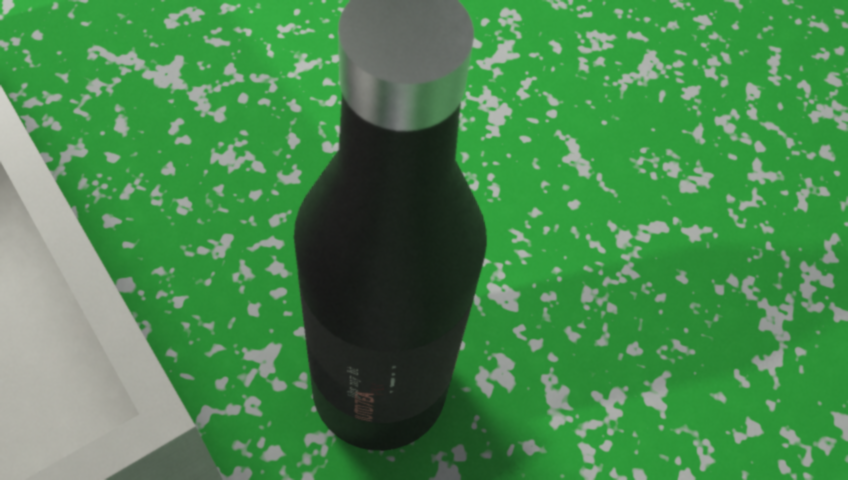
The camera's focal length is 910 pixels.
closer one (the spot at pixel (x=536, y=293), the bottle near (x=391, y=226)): The bottle near (x=391, y=226).
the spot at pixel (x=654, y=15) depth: 52 cm.
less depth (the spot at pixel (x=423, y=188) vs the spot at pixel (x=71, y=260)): The spot at pixel (x=423, y=188).
